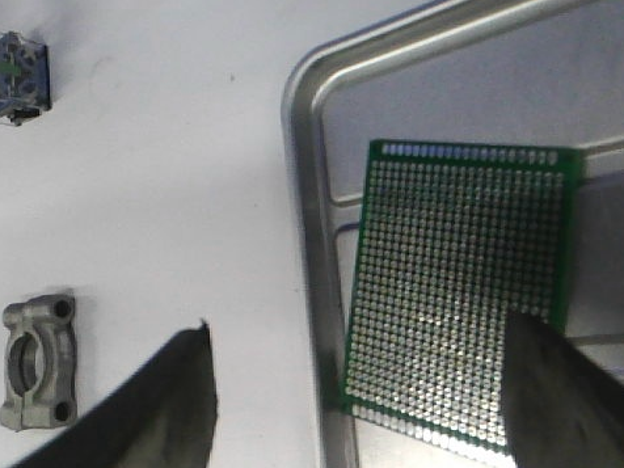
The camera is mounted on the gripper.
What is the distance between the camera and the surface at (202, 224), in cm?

Approximately 23.4 centimeters

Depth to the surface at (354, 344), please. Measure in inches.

Approximately 7.4 inches

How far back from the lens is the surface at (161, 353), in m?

Approximately 0.105 meters

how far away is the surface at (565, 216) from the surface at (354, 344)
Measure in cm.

Approximately 7.0 centimeters

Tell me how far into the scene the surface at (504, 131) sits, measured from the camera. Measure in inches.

Approximately 6.4 inches

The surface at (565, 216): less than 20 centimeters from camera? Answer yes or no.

Yes

